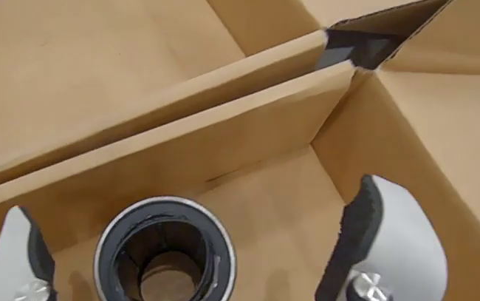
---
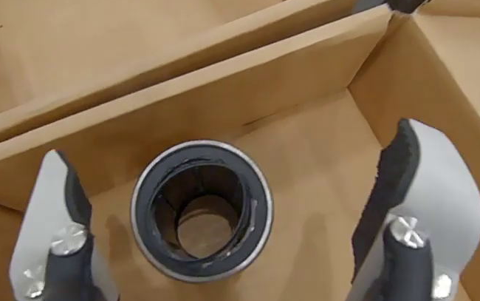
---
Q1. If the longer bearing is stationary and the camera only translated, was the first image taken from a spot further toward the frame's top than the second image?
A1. Yes

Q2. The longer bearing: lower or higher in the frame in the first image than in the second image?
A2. Lower

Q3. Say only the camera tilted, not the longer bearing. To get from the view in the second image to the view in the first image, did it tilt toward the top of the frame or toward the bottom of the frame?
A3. Toward the top of the frame

